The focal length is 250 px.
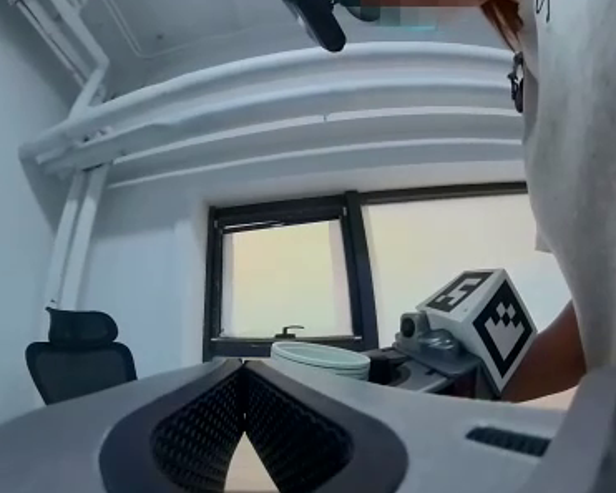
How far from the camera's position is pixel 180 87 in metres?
0.900

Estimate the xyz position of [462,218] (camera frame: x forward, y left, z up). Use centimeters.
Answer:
(162.4, -103.3, 17.7)

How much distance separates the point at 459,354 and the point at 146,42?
9.016 feet

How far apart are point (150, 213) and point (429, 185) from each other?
1.790m

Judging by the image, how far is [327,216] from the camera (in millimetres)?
1584

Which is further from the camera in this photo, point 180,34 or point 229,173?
point 180,34

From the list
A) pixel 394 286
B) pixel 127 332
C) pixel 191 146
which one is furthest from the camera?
pixel 394 286

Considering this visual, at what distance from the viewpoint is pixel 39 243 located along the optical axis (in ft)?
3.521

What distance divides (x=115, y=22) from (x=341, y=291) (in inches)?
99.72

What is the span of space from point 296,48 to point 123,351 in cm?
222.8

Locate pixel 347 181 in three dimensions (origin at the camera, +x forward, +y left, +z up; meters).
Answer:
(1.481, -0.240, 0.378)

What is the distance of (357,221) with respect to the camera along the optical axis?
1536mm

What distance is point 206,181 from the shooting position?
4.526 ft

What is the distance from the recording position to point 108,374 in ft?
2.398

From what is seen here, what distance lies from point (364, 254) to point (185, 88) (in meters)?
1.265

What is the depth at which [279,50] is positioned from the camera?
1.595 m

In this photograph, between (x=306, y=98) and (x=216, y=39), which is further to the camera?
(x=216, y=39)

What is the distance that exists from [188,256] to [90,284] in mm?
728

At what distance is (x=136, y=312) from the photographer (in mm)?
1136

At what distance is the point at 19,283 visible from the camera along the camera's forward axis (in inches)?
35.41

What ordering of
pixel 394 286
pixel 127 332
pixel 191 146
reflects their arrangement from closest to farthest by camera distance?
pixel 127 332 → pixel 191 146 → pixel 394 286

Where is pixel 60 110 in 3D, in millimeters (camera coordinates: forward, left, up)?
(1189, 1854, 1088)

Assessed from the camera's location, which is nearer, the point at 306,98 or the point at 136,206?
the point at 306,98
